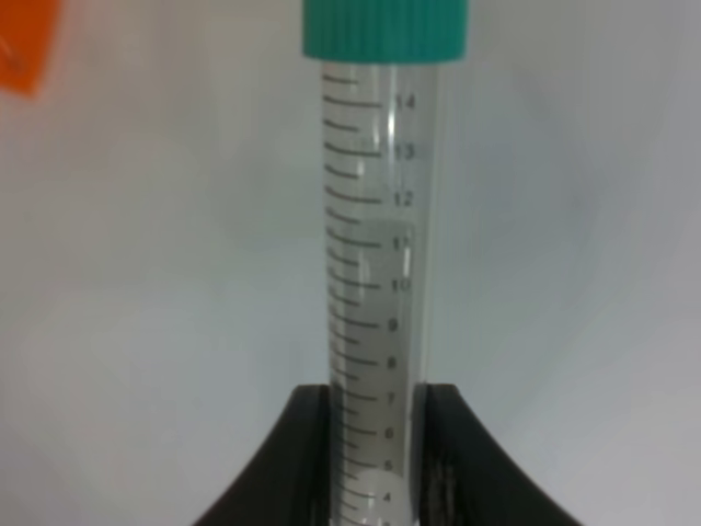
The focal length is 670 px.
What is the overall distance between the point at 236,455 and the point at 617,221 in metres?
0.195

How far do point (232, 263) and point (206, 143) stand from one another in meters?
0.053

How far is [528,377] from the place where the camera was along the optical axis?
29.5 centimetres

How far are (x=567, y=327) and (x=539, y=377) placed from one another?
0.083 feet

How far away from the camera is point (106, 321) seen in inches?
11.52

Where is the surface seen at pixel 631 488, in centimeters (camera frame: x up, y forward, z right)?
(-9.8, 29.6, 12.2)

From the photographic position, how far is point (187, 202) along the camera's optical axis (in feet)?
0.955

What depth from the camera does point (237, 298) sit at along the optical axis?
0.293 m

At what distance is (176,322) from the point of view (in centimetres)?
29.3

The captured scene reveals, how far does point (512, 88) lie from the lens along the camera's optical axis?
28.9 cm

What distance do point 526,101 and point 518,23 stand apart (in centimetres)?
3.3

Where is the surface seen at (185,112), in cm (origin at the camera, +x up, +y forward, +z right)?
(6.6, 28.9, -7.2)

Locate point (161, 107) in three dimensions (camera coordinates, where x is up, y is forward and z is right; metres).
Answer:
(0.067, 0.289, -0.082)

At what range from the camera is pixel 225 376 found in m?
0.294

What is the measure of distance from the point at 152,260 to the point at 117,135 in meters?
0.056

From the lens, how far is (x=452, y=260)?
29.3 centimetres

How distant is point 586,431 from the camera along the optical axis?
29.6 cm

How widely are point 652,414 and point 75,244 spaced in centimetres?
26.3
